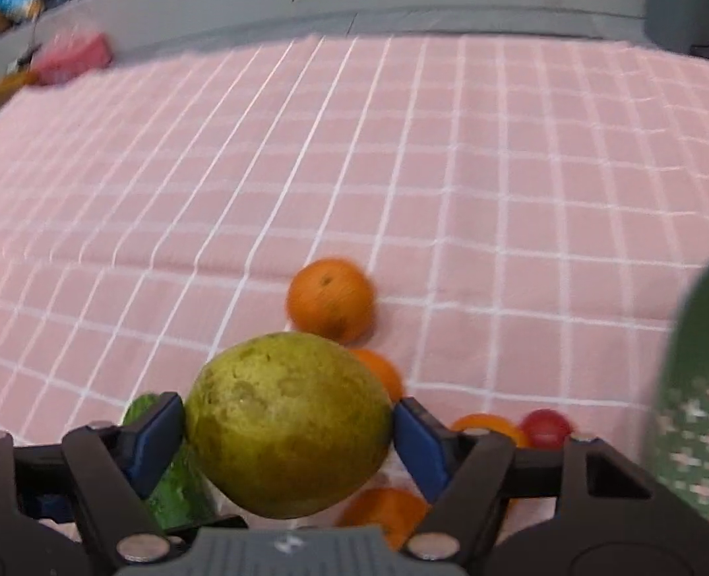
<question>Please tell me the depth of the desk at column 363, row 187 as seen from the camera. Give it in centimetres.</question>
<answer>It's roughly 33.5 cm from the lens.</answer>
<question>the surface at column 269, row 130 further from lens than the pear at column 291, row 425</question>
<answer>Yes.</answer>
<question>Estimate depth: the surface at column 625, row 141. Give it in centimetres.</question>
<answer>I'd say 32.5 cm.</answer>
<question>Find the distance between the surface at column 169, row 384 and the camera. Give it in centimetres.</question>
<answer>The depth is 26.3 cm.</answer>
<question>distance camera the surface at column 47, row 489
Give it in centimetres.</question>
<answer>Estimated at 7.6 cm.</answer>
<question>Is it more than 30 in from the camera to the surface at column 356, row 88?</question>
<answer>No.</answer>
